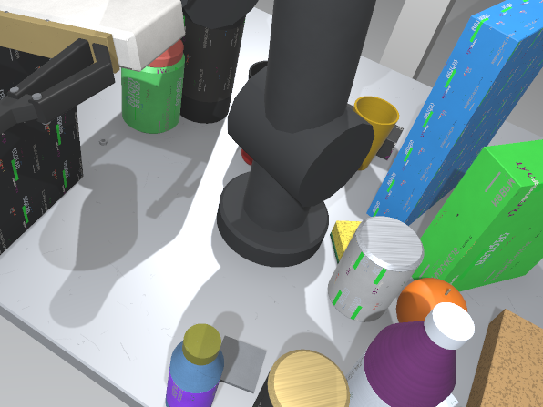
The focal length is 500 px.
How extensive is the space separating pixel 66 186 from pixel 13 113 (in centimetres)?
38.1

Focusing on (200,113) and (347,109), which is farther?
(200,113)

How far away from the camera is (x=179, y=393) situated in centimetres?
41.4

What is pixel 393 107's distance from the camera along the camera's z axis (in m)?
0.726

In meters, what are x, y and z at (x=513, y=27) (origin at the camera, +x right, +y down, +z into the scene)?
(0.233, -0.170, 0.498)

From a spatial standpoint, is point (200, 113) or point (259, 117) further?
point (200, 113)

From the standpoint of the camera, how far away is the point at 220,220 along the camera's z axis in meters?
0.611

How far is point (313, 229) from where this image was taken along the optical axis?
0.614m

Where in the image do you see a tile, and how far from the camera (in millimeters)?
[241,363], 506 millimeters

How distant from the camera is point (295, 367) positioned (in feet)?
1.276

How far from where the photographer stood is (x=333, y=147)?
1.580ft

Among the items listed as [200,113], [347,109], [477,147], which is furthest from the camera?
[200,113]

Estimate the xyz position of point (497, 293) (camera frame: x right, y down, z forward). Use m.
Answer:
(0.293, 0.117, 0.654)

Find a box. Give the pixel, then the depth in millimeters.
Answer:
(515, 208), 511 millimeters

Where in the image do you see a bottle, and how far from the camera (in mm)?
(401, 381), 365 mm

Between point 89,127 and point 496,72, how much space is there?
1.717ft

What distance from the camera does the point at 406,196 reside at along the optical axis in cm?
64.3

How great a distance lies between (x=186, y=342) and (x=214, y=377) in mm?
44

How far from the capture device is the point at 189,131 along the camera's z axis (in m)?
0.746

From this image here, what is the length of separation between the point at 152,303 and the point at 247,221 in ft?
0.487
